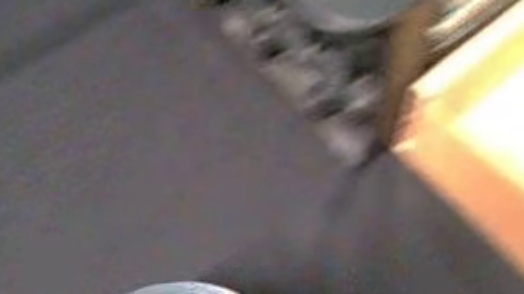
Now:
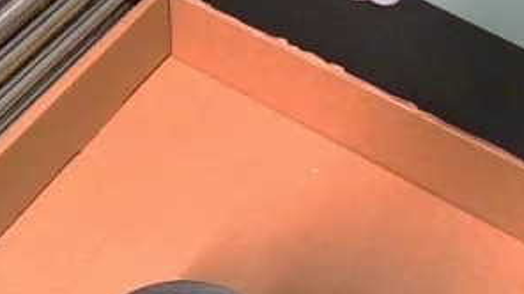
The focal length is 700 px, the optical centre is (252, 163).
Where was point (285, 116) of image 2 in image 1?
out of view
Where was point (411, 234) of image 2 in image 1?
out of view
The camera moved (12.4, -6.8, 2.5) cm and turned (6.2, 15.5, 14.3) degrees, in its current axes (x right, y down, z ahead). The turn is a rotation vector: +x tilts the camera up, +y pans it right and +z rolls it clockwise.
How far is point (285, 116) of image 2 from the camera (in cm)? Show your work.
Same point in image 1: out of view, so can't triangulate
Estimated depth ≈ 30.1 cm
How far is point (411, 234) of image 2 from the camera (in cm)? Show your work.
Same point in image 1: out of view, so can't triangulate
Estimated depth ≈ 27.5 cm
